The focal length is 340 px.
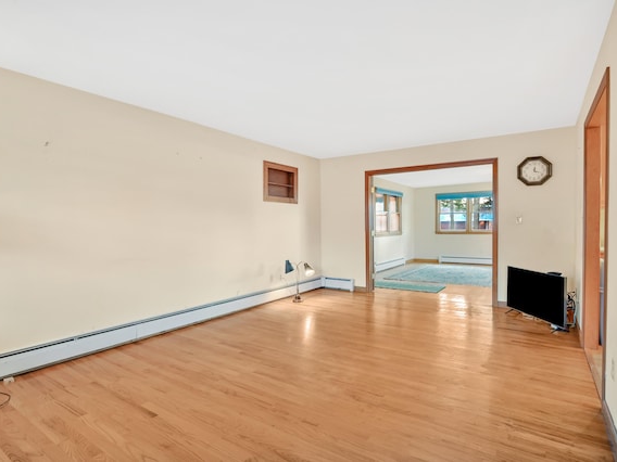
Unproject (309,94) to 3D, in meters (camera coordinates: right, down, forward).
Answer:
(0.01, -1.39, 3.45)

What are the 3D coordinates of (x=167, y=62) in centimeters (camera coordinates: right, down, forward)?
(-114, -137, 277)

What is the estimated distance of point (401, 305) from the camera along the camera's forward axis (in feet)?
17.2

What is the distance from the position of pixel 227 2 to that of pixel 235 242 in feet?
11.0

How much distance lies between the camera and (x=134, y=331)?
374 centimetres

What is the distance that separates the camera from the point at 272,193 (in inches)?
225

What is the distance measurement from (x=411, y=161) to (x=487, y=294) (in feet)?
8.91

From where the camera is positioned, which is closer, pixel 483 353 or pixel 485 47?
pixel 485 47

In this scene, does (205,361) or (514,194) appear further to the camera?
(514,194)

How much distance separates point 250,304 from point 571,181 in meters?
4.83

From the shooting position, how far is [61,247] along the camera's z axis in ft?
10.5

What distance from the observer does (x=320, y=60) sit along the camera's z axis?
2.72 meters

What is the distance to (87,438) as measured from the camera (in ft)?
6.67

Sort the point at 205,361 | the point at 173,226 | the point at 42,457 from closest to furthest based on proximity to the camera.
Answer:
the point at 42,457
the point at 205,361
the point at 173,226

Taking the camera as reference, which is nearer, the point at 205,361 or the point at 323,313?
the point at 205,361

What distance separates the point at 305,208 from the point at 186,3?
447 cm

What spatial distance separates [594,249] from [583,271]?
24 centimetres

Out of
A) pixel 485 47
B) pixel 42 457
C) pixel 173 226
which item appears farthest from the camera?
pixel 173 226

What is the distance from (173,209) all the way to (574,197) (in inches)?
205

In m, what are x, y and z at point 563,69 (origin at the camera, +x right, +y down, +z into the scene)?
(2.19, -1.39, 2.87)

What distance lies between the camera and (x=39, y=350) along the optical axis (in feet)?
10.00

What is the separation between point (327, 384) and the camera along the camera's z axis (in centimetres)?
265

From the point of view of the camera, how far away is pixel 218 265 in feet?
15.4
